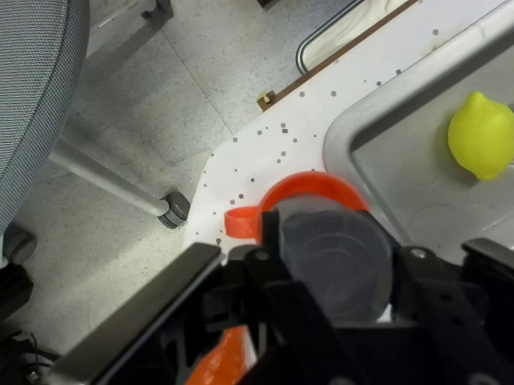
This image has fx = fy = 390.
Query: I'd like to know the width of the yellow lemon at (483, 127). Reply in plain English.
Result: About 45 mm.
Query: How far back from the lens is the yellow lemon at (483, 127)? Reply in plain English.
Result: About 242 mm from the camera.
